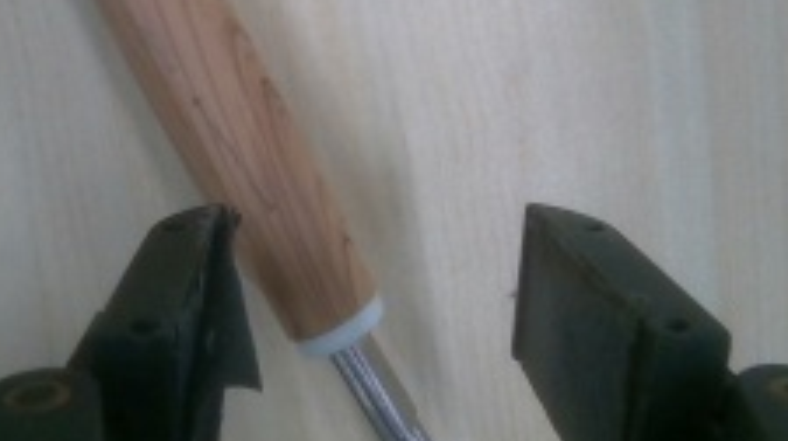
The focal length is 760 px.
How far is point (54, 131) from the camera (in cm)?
14.0
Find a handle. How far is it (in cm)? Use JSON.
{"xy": [166, 8], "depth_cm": 12.4}
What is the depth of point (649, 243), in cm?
15.0
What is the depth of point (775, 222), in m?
0.150
